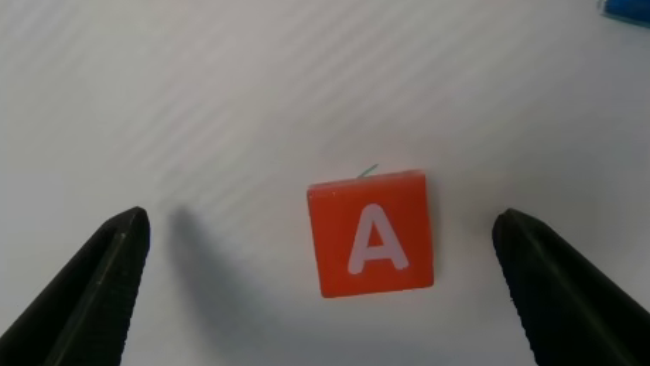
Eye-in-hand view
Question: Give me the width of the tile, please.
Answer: Around 30 millimeters.

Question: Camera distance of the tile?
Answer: Around 117 millimeters.

